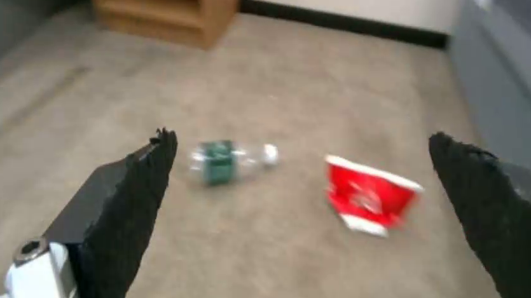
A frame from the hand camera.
**Question:** I need the width of the green label seen at <219, 169>.
**Answer:** Approximately 0.055 m

**Question:** What's the distance from my viewpoint to the green label seen at <219, 169>?
**Answer:** Approximately 0.589 m

